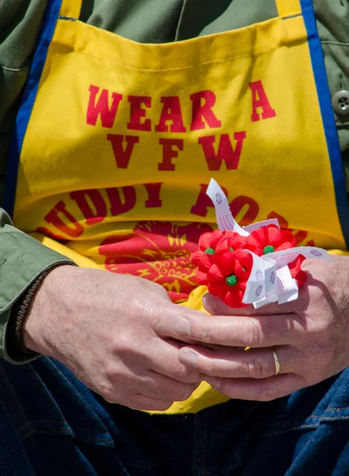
> how far away is point (x=74, y=27) from the camera in this shot
Point (x=74, y=27) sits about 95.1 cm away.
> how far apart the gold wedding ring at (x=276, y=361) and the red artificial poppy at (x=230, y=278)
It comes to 8.5 cm.
> What's the straight distance from point (x=162, y=395) over to the bunch of red poppy flower at (x=238, y=262)?
I get 14.0 cm.
